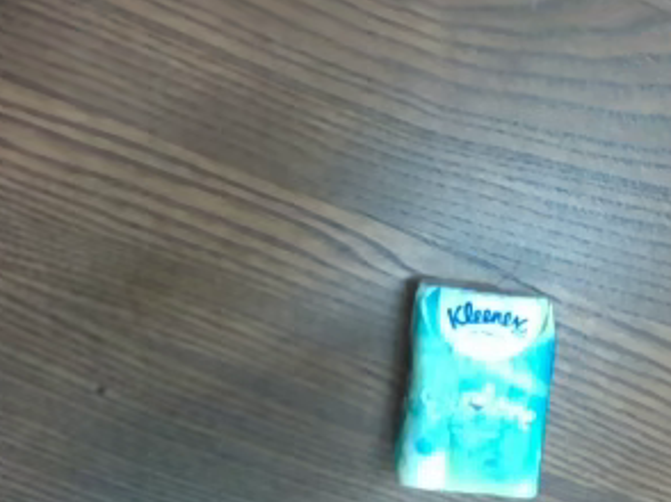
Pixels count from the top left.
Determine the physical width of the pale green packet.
about 49 millimetres
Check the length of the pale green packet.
about 72 millimetres
